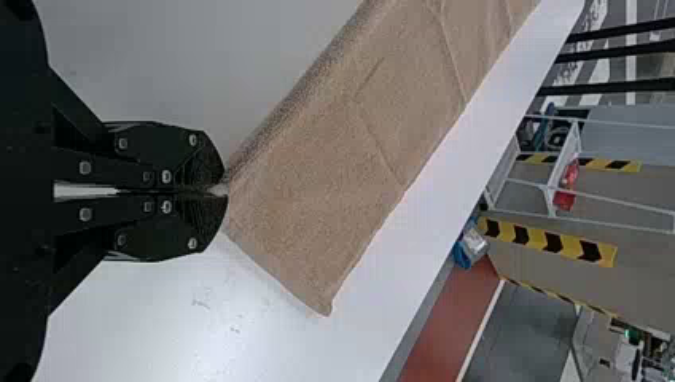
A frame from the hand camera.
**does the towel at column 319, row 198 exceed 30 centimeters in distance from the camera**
Yes

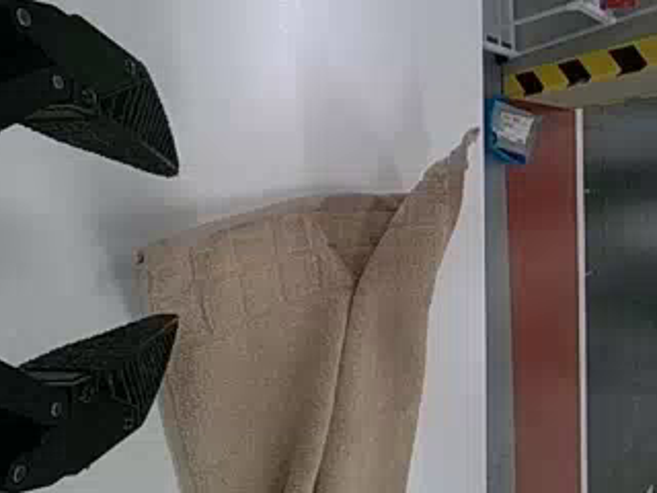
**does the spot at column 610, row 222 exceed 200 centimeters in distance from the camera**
Yes

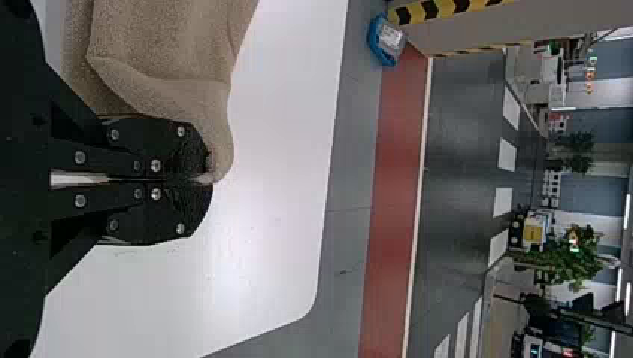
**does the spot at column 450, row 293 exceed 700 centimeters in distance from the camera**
No

